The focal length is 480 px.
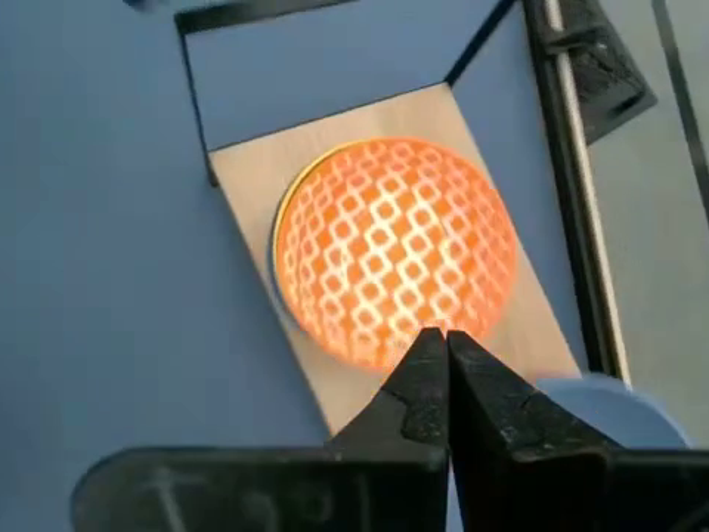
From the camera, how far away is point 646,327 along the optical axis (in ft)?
4.735

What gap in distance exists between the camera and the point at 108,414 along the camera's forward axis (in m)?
0.323

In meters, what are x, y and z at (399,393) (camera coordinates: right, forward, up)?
(0.007, 0.073, -0.020)

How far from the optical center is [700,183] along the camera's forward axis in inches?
63.51

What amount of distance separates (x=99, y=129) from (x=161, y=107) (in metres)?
0.045

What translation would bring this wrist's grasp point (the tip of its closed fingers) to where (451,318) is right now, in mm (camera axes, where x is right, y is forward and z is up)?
(30, 136, -8)

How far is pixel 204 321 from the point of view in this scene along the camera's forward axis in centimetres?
34.8

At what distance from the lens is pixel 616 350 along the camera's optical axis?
40.3 centimetres

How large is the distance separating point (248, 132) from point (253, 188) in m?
0.079

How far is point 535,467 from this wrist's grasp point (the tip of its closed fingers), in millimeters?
58

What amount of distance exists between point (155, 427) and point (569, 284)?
0.355m

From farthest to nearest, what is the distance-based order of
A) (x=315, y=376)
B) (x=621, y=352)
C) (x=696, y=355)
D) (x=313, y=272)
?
(x=696, y=355)
(x=621, y=352)
(x=315, y=376)
(x=313, y=272)

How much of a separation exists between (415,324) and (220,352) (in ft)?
0.544

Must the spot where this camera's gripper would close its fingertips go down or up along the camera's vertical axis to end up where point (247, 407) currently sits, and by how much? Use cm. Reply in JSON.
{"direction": "down", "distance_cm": 8.0}

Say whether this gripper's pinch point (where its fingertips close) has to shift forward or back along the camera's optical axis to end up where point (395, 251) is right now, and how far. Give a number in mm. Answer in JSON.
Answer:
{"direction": "forward", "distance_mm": 134}

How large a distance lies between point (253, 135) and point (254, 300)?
13.3cm

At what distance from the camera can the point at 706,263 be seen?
1550mm

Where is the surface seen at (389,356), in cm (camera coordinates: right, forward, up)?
(1.8, 24.5, -4.7)

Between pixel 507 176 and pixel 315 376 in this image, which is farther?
pixel 507 176

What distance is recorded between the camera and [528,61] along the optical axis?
478 mm

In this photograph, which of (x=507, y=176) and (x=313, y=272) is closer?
(x=313, y=272)

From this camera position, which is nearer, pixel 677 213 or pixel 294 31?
pixel 294 31

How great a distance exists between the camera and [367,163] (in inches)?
9.81

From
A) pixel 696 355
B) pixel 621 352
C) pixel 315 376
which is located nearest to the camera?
pixel 315 376

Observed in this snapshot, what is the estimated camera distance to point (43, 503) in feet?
1.001

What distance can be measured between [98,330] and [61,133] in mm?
140

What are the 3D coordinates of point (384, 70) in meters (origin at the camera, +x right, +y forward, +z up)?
(0.028, 0.436, 0.179)
